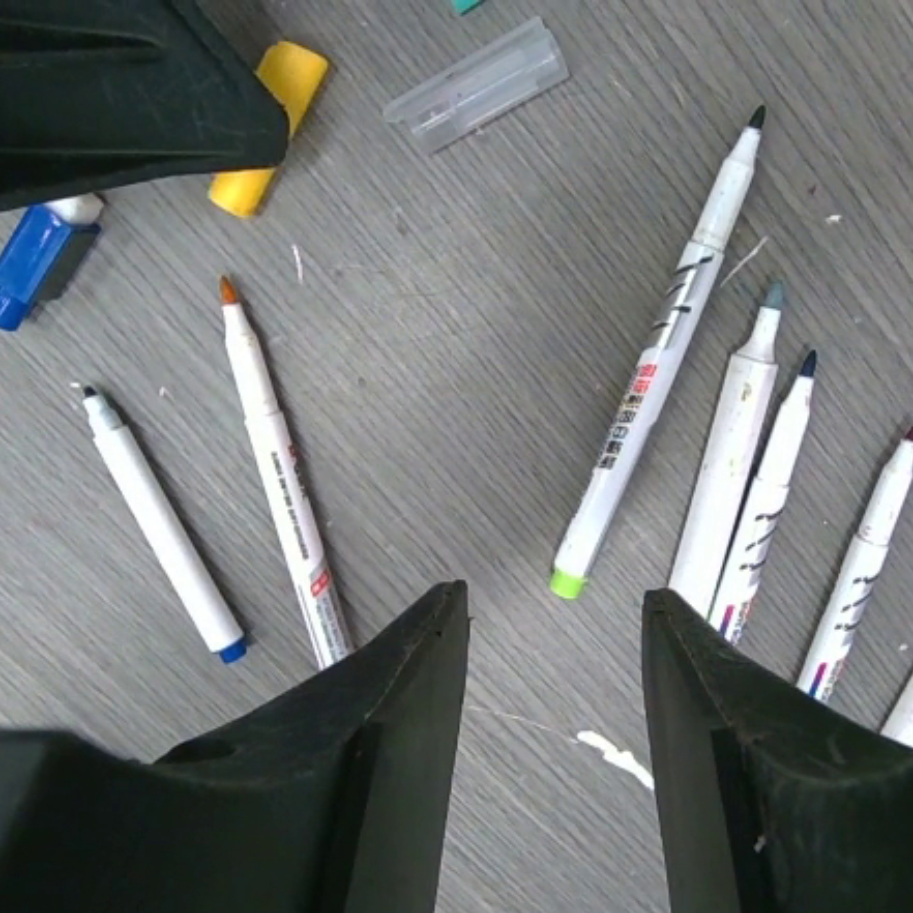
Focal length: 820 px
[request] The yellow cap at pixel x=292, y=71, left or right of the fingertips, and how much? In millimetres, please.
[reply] 61 left
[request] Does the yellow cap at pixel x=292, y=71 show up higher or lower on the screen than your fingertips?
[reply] higher
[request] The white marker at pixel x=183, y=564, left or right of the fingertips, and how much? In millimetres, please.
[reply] 104 left
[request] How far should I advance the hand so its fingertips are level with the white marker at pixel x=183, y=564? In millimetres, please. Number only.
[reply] 50
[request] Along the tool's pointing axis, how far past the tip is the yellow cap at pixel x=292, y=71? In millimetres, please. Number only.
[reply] 115
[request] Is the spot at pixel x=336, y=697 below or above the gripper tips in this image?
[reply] below
